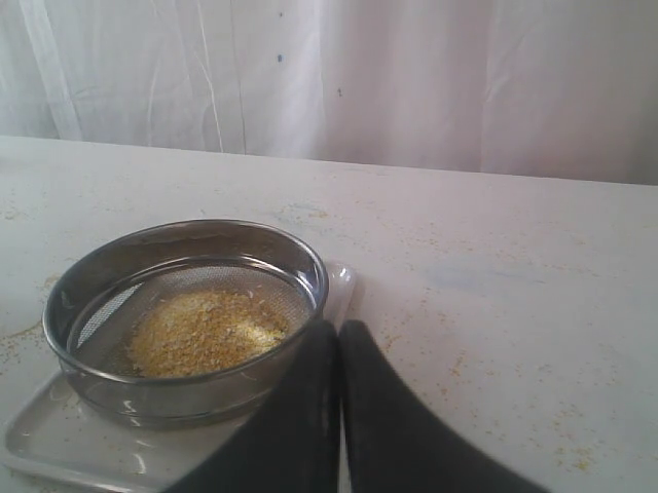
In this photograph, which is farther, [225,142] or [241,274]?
[225,142]

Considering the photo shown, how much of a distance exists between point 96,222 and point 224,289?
0.245m

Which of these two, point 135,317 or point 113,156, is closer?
point 135,317

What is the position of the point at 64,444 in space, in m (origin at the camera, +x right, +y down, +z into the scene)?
(-0.167, 0.139, 0.325)

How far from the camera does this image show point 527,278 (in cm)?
48.0

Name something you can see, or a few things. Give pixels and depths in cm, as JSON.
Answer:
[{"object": "sieve", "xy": [186, 298], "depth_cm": 43.7}, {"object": "grains", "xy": [207, 331], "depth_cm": 38.5}]

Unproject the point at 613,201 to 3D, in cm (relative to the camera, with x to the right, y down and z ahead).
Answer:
(34.9, -3.0, 62.5)

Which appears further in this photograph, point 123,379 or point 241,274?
point 241,274

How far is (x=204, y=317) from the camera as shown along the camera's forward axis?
0.399m

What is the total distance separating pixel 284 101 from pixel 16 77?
1.829 ft

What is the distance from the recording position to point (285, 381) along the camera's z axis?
0.293ft

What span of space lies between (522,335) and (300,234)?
0.257 metres

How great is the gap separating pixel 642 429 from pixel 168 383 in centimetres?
29.8

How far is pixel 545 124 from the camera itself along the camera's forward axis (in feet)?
2.364

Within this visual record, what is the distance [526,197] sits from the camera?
0.642 meters

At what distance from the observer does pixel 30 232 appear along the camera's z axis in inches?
23.47

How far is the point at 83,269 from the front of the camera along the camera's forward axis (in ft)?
1.359

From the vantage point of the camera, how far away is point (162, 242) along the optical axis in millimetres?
466
